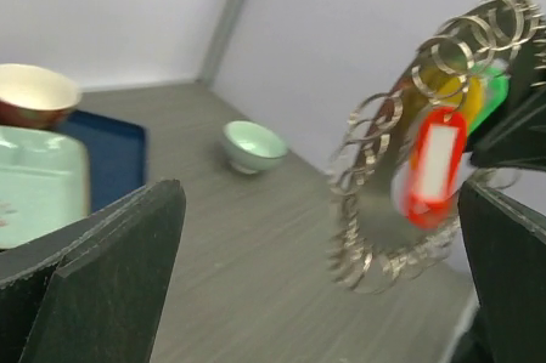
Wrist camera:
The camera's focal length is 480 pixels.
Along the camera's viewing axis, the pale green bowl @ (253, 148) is 83.7 cm out.
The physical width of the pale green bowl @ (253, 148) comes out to 10.3 cm.
